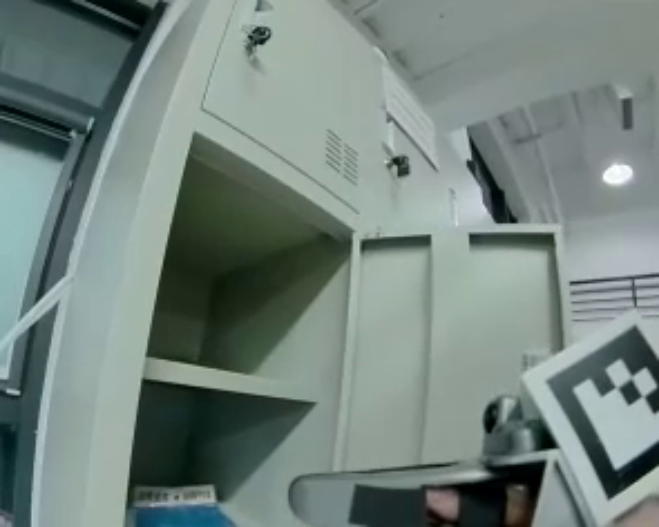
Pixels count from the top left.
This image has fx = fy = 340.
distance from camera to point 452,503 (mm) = 118
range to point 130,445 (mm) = 186
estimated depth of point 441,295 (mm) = 402
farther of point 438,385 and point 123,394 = point 438,385
